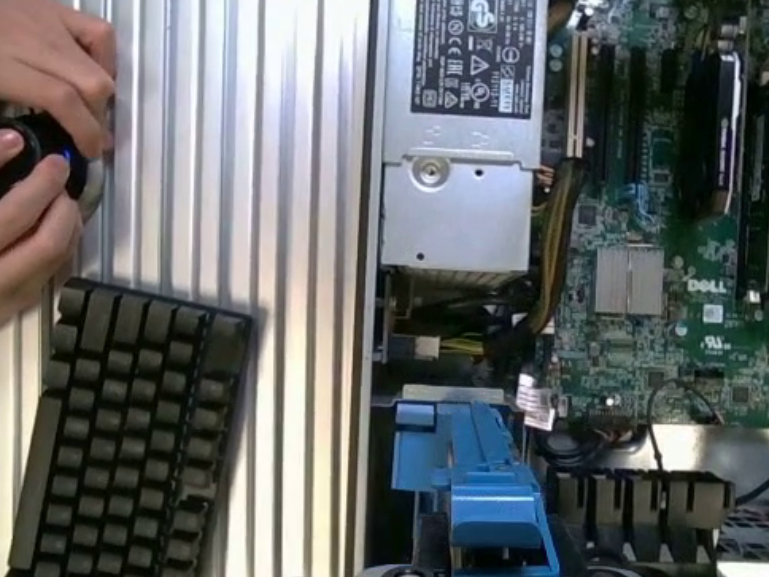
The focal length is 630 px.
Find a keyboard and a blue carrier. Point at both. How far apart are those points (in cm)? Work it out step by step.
Keyboard: at (110, 477), depth ≈ 40.3 cm
Blue carrier: at (498, 566), depth ≈ 11.8 cm
Difference across the image ≈ 23.1 cm
Depth difference = 40.3 - 11.8 = 28.5 cm
Straight-line distance = sqrt(difference across the image^2 + depth difference^2) = sqrt(23.1^2 + 28.5^2) = 36.7 cm
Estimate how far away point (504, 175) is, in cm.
26.5
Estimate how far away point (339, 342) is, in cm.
43.8
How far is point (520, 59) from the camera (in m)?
0.26
